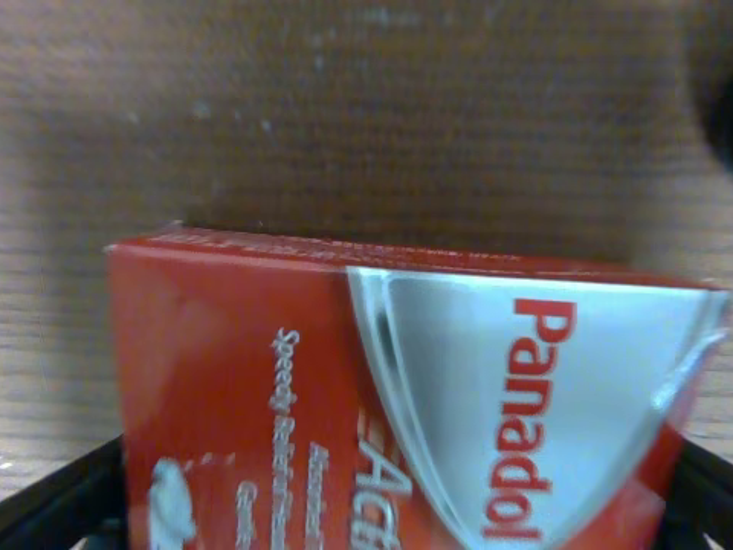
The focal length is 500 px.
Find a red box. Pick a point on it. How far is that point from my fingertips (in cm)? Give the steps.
Where the fingertips would meet: at (380, 452), depth ≈ 9.5 cm
Red box: at (390, 396), depth ≈ 6.8 cm
Forward = object depth - fingertip depth = 6.8 - 9.5 = -2.7 cm
Right of the fingertips ≈ 0.2 cm
Down from the fingertips ≈ -1.7 cm
Total distance = sqrt(forward^2 + right^2 + down^2) = sqrt((-2.7)^2 + 0.2^2 + (-1.7)^2) = 3.2 cm
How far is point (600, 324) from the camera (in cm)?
6.6
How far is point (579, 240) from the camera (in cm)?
9.9
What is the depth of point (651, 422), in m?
0.070
